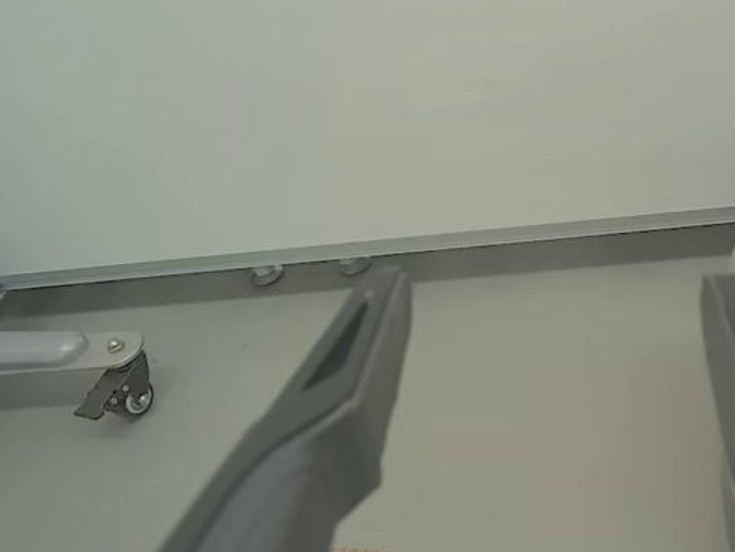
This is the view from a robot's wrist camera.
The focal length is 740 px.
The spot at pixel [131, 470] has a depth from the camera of 0.750 meters.
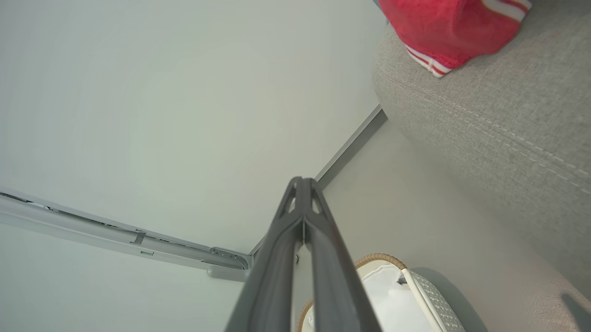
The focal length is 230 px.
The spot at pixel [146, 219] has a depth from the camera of 0.758 meters.
